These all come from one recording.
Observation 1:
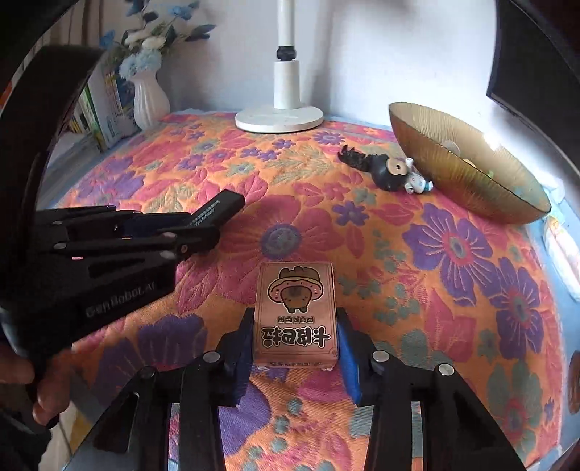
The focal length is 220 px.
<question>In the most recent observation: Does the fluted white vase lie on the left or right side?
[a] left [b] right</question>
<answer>[a]</answer>
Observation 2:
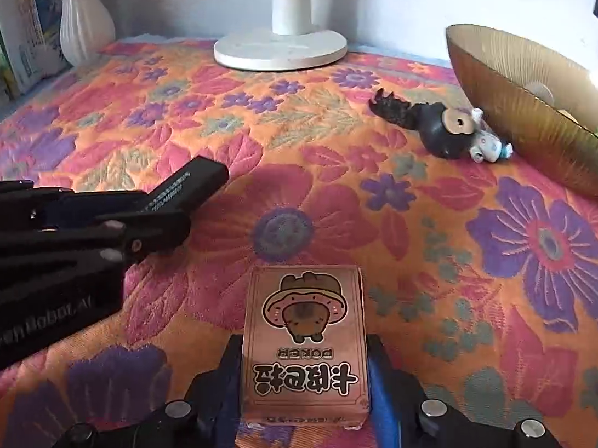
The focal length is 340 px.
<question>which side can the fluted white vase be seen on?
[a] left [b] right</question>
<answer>[a]</answer>
